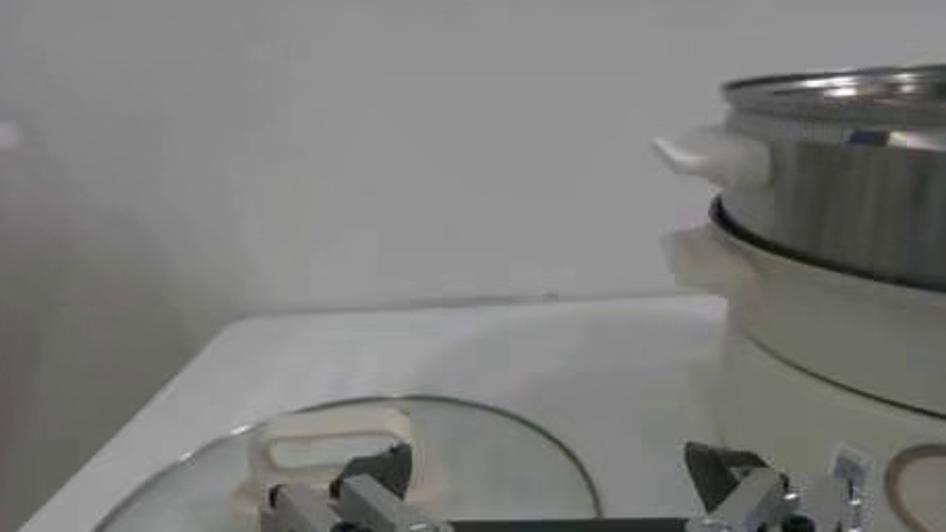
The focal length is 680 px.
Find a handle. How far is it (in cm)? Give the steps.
Location: (719, 156)
Edges: (659, 156), (769, 156)
Apparent size = 769 - 659 = 110 px
True size ~ 5.4 cm
Depth = focal length * true size / apparent size = 680 * 5.4 / 110 = 33.4 cm
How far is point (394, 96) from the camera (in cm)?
63.0
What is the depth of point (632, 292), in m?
0.70
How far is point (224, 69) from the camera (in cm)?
62.0
